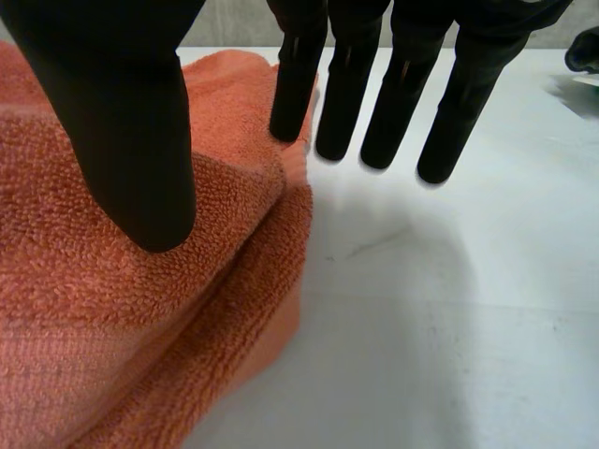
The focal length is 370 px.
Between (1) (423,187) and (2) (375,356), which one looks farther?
(1) (423,187)

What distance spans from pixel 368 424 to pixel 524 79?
0.42 m

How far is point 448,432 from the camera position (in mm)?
116

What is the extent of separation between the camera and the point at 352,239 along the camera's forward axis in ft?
0.62

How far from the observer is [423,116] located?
1.050 feet

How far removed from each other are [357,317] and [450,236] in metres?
0.07

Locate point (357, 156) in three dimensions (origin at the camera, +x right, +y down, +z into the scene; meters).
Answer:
(0.043, -0.045, 0.259)

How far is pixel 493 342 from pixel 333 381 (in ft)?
0.21

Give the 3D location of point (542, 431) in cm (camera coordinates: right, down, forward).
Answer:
(7.8, 6.7, 11.6)

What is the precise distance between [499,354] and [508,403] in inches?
0.71

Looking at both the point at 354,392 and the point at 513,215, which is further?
the point at 513,215

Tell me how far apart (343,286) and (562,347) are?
0.09 meters

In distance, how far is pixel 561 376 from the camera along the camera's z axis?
129 millimetres

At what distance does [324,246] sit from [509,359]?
3.58 inches

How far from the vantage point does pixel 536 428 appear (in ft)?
0.38

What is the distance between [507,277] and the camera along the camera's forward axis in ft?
0.54

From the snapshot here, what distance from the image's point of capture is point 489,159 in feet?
0.83

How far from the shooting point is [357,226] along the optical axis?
0.20 metres

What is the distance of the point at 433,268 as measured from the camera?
0.562ft

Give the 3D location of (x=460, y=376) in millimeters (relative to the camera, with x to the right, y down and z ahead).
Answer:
(58, 55, 130)

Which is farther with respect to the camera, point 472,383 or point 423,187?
point 423,187
